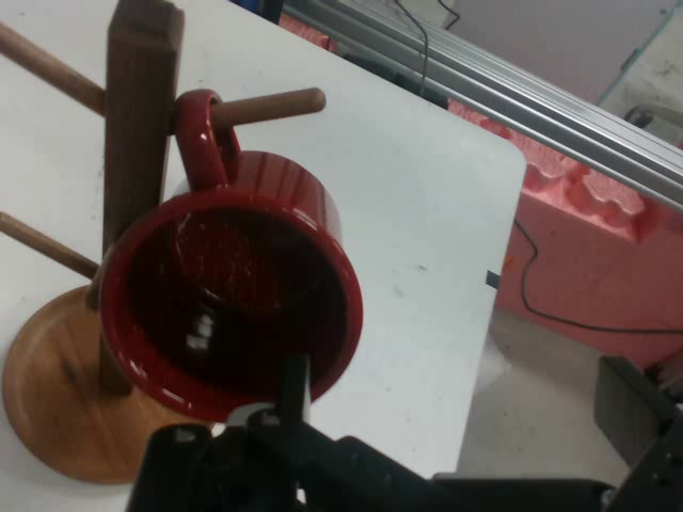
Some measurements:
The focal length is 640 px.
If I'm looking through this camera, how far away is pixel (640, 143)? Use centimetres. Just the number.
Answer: 97.0
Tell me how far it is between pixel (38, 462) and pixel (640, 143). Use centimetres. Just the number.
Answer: 89.5
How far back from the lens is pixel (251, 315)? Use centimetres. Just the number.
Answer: 33.7
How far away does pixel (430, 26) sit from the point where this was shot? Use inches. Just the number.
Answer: 37.6
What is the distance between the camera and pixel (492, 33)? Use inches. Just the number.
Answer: 43.1
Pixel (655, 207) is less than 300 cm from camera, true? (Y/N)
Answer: Y
